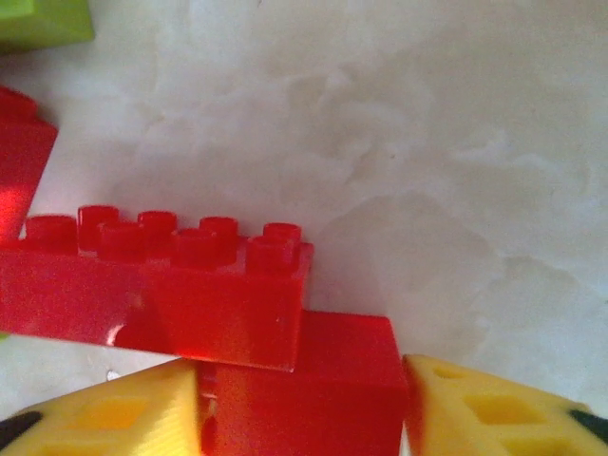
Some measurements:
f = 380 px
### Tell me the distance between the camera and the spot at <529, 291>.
3.8 inches

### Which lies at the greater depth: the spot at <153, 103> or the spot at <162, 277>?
the spot at <153, 103>

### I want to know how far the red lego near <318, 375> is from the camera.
2.9 inches

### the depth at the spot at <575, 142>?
3.5 inches

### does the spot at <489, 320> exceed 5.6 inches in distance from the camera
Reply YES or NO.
NO

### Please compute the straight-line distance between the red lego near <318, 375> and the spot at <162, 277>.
1.4 inches

